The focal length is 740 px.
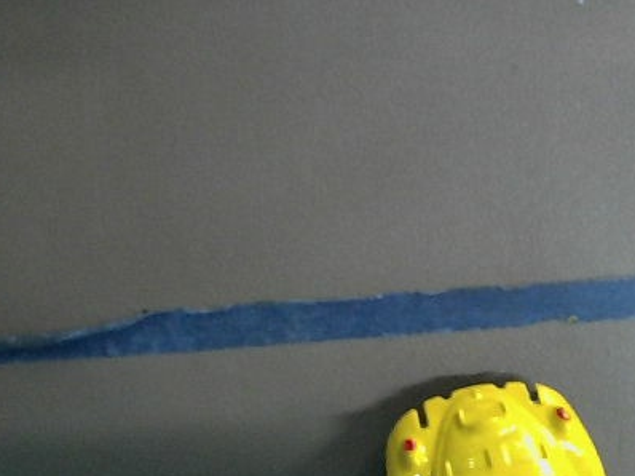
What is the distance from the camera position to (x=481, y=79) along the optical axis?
159 millimetres

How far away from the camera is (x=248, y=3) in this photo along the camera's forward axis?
157 mm

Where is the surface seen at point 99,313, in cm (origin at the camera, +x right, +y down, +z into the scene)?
(-4.7, 1.6, 16.4)

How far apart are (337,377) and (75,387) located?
2.24 inches

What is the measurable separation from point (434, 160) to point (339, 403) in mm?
58

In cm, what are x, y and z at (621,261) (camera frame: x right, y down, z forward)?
(6.9, 0.5, 16.3)

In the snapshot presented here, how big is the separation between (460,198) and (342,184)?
2.6cm

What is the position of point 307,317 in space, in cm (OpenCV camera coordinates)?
(-0.2, 1.8, 16.4)

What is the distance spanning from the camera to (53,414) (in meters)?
0.17

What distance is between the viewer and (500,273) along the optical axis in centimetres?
16.3

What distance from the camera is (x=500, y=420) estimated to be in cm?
14.7

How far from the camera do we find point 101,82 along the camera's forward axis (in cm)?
15.9

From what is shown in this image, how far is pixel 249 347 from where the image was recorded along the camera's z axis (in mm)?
165

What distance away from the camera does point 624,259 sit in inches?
6.41

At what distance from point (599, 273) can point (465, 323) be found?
0.03m

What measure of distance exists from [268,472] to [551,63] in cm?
11.1

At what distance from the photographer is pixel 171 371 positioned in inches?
6.50

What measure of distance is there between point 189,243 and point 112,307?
0.071ft
